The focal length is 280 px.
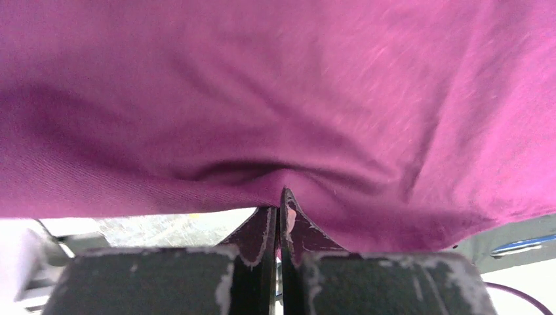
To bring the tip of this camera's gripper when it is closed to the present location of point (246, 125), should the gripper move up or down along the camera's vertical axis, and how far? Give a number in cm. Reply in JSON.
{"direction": "up", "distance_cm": 3.9}

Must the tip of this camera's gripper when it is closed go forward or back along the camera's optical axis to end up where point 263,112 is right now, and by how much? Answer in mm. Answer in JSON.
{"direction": "forward", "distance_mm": 23}

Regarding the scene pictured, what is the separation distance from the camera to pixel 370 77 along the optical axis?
172 mm

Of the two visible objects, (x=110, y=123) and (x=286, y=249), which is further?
(x=110, y=123)

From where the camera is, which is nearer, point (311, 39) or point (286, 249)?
point (286, 249)

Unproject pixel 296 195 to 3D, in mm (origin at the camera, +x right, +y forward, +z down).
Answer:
(10, 203, 26)

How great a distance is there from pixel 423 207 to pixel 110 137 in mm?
249

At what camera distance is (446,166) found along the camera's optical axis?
0.741 ft

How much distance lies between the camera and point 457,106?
19.4 centimetres

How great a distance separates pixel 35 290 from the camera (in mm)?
243

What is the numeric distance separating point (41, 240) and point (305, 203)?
0.711ft

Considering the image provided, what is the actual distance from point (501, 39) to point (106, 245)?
31.9 cm

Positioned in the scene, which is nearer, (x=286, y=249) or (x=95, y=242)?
(x=286, y=249)

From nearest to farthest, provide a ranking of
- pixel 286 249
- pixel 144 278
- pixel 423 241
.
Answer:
1. pixel 144 278
2. pixel 286 249
3. pixel 423 241

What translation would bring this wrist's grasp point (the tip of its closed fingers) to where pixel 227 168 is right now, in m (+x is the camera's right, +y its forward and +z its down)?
(-0.034, 0.036, -0.012)

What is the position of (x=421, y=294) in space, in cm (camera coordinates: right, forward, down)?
(1.5, 3.0, 1.5)

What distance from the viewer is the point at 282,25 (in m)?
0.145

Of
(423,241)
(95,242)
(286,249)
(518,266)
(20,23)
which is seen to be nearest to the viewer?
(286,249)

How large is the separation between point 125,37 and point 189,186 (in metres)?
0.083

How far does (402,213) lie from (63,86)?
0.850ft

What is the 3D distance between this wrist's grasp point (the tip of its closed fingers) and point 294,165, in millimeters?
49

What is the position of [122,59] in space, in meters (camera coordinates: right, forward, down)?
(-0.080, 0.140, -0.049)

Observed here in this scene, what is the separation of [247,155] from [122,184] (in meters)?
0.072

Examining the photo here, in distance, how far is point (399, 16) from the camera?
153 mm

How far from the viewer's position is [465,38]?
0.546 feet

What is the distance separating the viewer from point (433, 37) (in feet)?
0.536

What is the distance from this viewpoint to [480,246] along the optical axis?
1.051 ft
